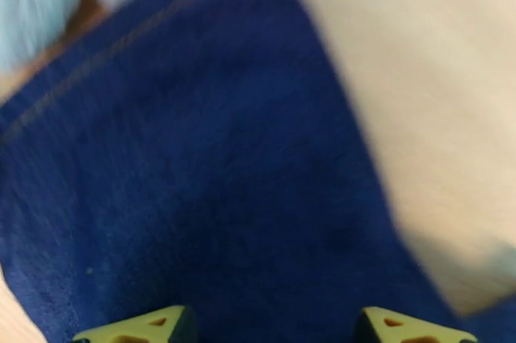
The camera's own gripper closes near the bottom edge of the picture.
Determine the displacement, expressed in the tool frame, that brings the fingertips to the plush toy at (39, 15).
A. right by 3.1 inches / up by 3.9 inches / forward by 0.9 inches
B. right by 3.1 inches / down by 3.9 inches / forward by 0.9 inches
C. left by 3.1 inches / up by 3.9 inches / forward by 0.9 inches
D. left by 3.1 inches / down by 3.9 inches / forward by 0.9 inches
C
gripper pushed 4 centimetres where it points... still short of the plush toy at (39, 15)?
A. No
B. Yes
A
